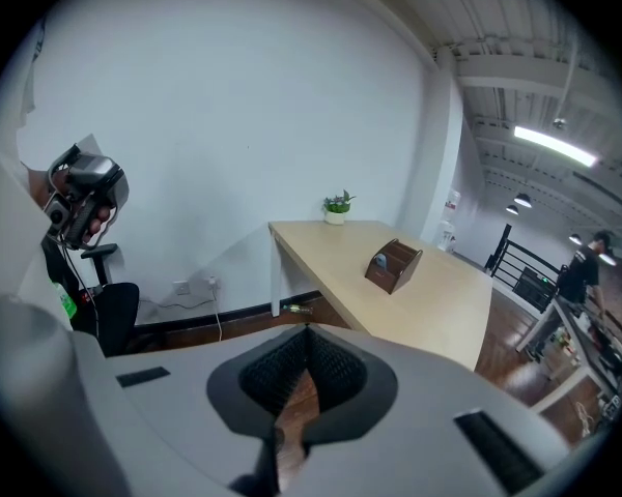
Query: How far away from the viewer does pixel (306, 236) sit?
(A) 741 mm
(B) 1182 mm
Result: A
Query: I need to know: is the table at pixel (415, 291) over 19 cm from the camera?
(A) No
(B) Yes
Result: B
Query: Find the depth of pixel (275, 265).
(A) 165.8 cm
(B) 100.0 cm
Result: B
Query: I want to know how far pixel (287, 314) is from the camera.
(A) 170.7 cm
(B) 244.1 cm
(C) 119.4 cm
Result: C
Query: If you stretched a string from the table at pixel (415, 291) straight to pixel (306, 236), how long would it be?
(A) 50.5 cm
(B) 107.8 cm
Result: A
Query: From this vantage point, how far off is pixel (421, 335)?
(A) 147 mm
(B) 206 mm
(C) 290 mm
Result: C
